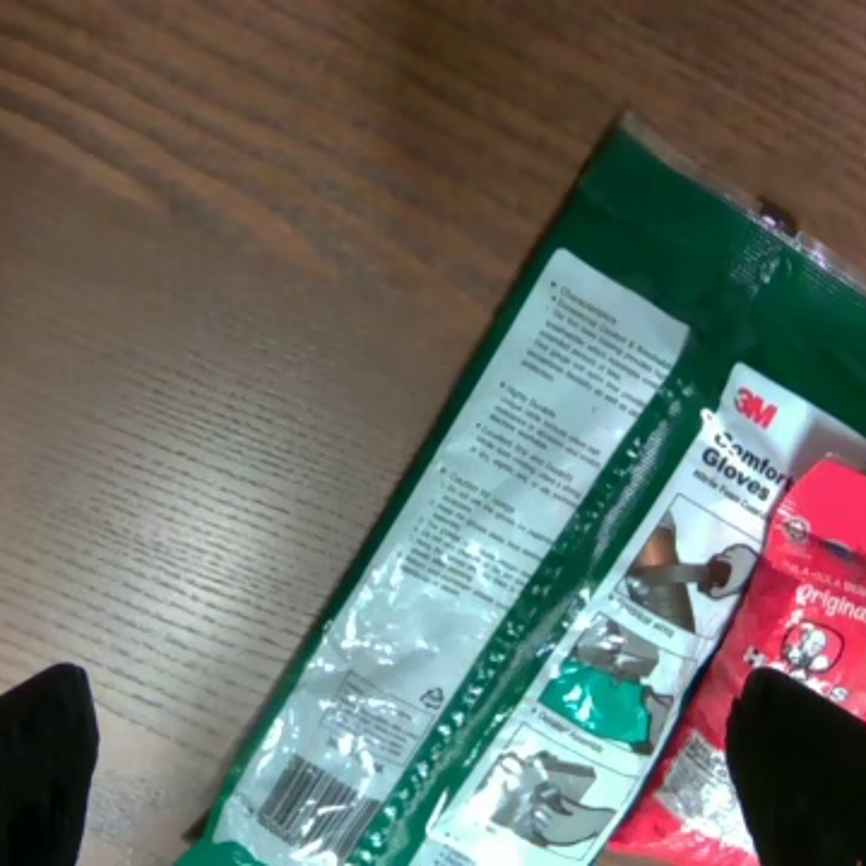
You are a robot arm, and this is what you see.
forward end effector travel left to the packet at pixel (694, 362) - 165 millimetres
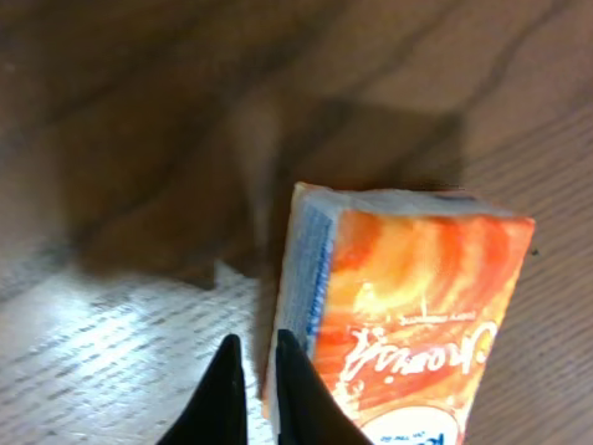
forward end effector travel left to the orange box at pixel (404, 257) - 8 millimetres
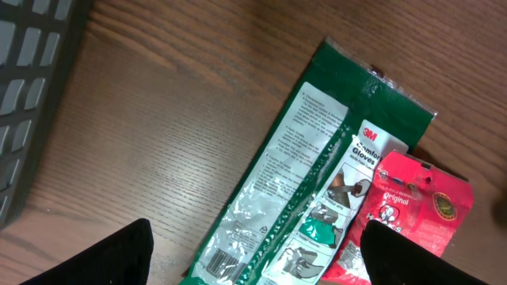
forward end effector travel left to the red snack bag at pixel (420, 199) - 130 millimetres
